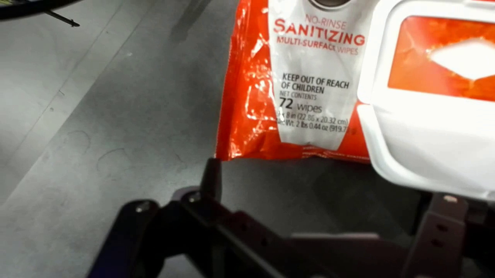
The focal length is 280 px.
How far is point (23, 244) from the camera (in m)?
0.248
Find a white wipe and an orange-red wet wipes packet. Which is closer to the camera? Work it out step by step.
White wipe: pixel (465, 57), depth ≈ 15.9 cm
Orange-red wet wipes packet: pixel (251, 116), depth ≈ 18.0 cm
Comparison: 15.9 < 18.0
Closer to the camera: white wipe
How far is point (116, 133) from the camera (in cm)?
23.2
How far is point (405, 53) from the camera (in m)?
0.162
